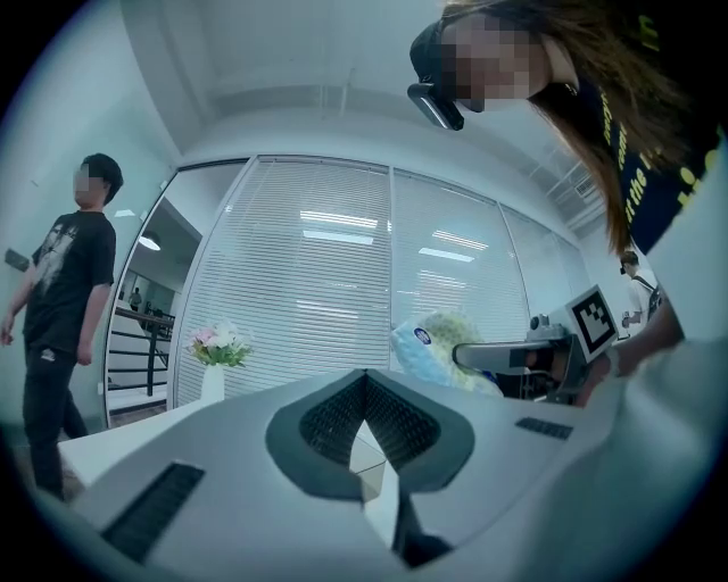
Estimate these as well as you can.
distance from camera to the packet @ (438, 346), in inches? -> It's about 7.2 inches away.
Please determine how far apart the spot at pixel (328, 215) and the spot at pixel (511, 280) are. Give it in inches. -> Approximately 53.7 inches.
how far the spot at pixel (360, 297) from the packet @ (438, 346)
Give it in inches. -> It comes to 26.9 inches.
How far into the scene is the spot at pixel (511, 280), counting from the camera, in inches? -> 41.1 inches from the camera.
